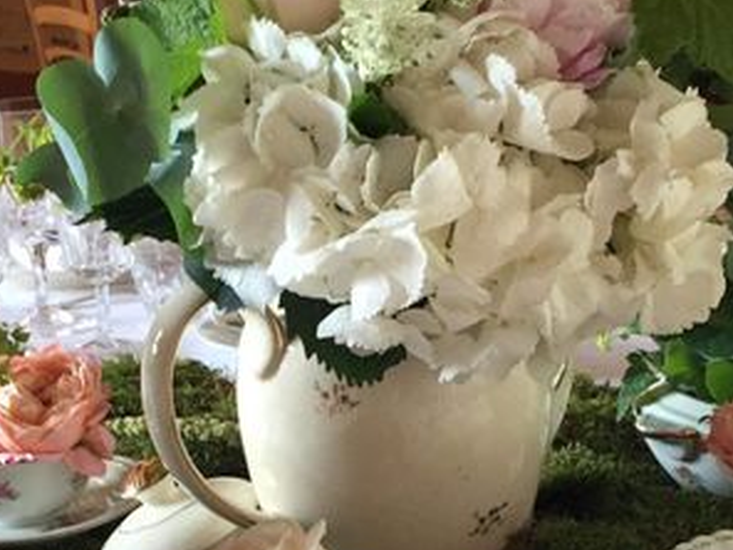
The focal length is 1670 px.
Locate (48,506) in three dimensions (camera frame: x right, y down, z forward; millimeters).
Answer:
(-204, 148, 1059)

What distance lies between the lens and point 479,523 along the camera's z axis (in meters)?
0.96

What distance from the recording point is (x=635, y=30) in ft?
2.68

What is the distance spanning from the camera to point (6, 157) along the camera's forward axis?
1285 millimetres

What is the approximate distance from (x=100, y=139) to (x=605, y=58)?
0.80 ft

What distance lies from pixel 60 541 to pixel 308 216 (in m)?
0.41

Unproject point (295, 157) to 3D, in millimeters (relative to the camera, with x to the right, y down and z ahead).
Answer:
(-32, -53, 751)

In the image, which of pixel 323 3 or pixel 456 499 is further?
pixel 456 499

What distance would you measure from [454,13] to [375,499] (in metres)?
0.29

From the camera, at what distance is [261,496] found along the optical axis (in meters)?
0.97

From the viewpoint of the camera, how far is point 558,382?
1019 millimetres

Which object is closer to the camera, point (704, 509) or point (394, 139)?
point (394, 139)

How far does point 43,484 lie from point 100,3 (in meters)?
2.50

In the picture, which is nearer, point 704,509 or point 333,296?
point 333,296

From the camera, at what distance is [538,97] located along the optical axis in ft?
2.40

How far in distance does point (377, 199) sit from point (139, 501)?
35cm

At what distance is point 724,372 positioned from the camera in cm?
109

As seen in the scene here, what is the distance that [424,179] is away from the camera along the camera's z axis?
71 centimetres

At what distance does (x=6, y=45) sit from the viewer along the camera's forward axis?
6.01m

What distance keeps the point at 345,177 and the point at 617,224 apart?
0.14 metres

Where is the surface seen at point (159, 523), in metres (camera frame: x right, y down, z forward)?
(-0.11, 0.14, 0.91)
